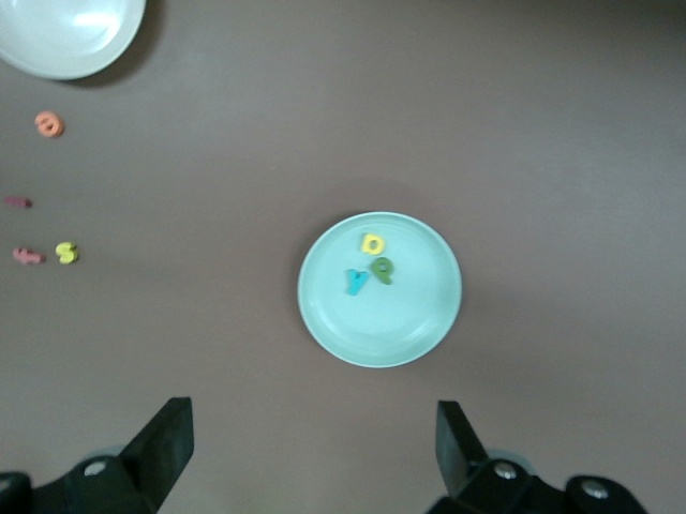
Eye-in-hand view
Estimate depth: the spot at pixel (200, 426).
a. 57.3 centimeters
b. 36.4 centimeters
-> a. 57.3 centimeters
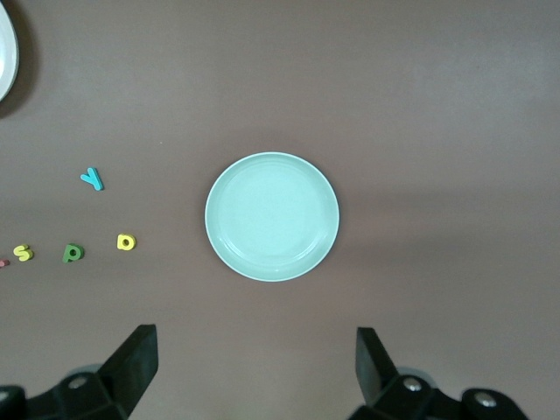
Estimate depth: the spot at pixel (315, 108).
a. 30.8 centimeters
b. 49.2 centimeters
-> b. 49.2 centimeters
